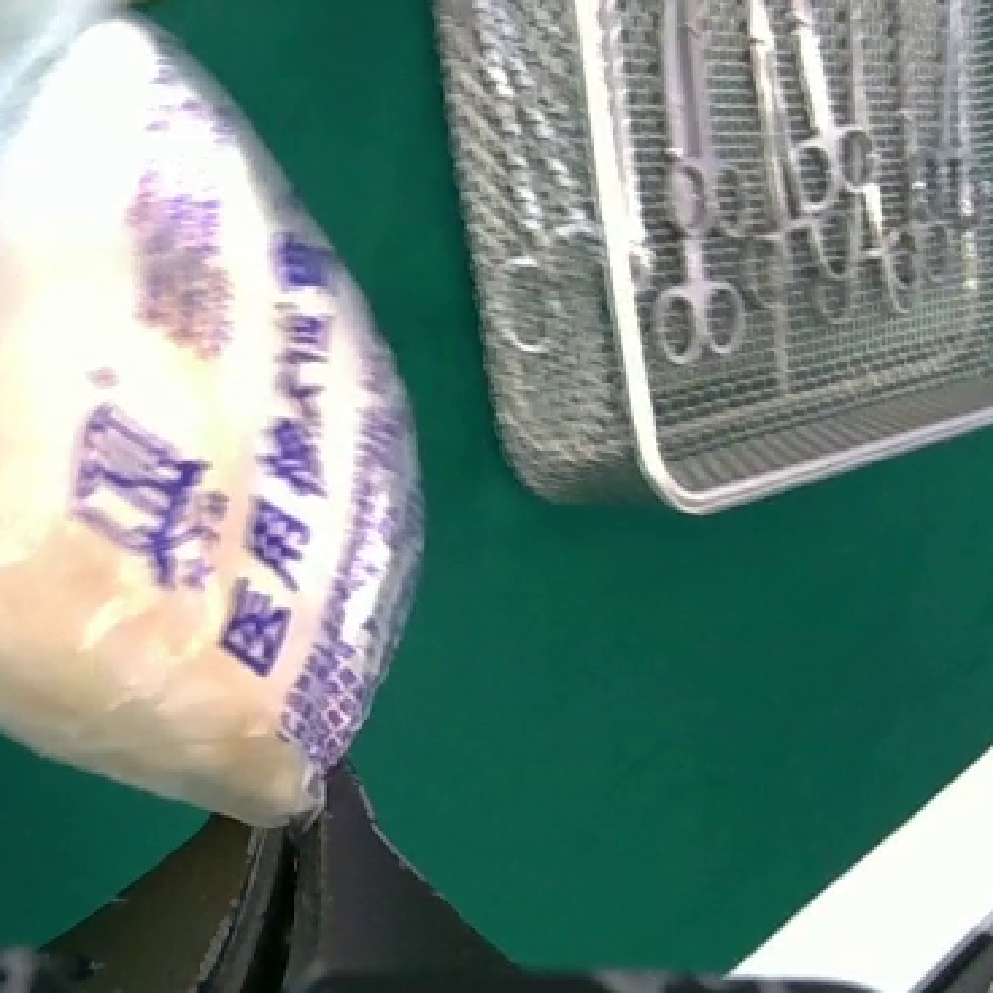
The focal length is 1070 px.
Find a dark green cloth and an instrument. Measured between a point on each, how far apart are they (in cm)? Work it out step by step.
Dark green cloth: at (651, 721), depth ~ 41.5 cm
Instrument: at (697, 311), depth ~ 40.5 cm
Offset in the image plane ~ 15.9 cm
Depth offset = 41.5 - 40.5 = 1.0 cm
Distance = sqrt(offset in the image plane**2 + depth offset**2) = sqrt(15.9**2 + 1.0**2) = 15.9 cm
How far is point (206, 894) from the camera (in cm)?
9.2
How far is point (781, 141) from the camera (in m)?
0.426
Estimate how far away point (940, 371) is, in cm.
50.1
